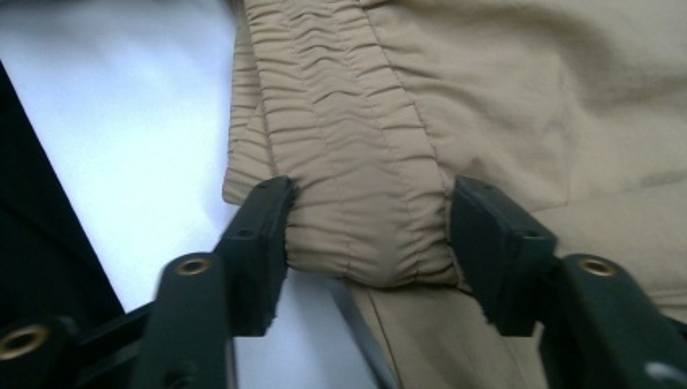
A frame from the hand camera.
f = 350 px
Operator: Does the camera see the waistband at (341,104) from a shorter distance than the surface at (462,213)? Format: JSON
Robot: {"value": false}
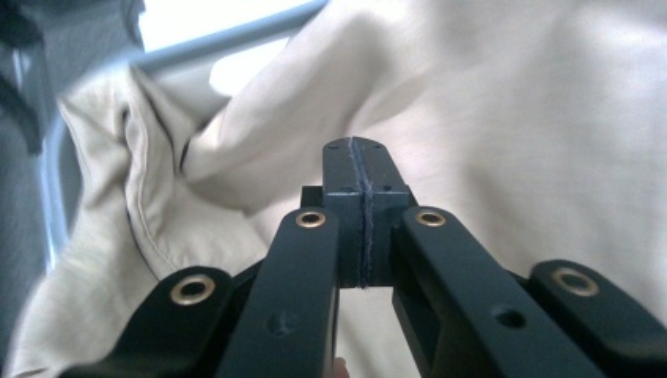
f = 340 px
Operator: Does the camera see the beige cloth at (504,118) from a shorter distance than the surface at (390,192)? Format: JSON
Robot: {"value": false}
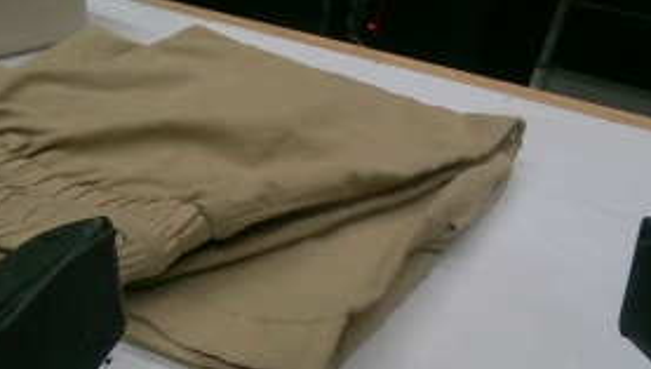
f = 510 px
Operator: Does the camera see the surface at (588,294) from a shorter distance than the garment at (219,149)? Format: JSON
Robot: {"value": true}
